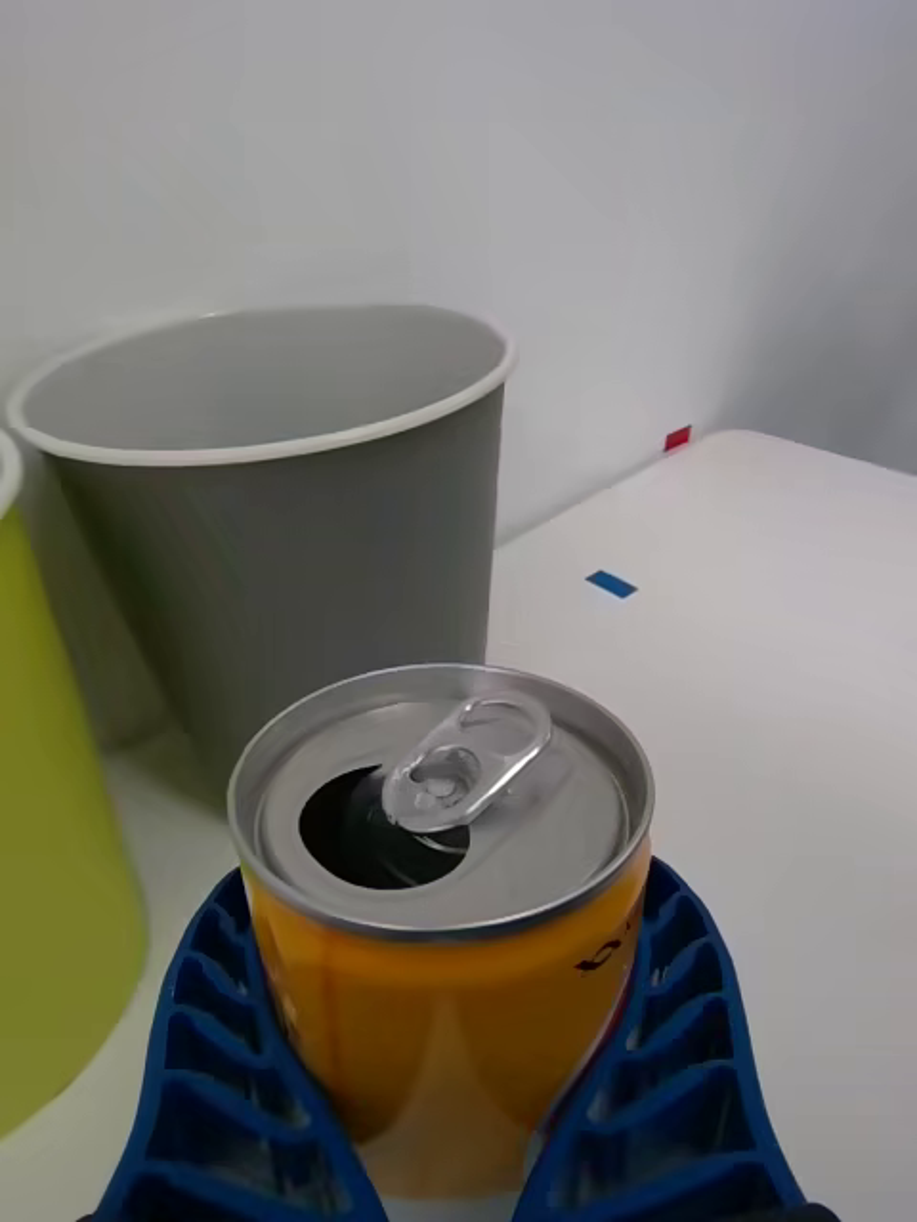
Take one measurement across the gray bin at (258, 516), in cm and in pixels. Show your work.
True span ≈ 17.1 cm
Edges: (113, 585), (501, 400)
Span in the image = sqrt((501 - 113)^2 + (585 - 400)^2) = 430 px
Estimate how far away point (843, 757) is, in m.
0.420
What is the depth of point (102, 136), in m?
0.324
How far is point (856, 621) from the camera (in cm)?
52.0
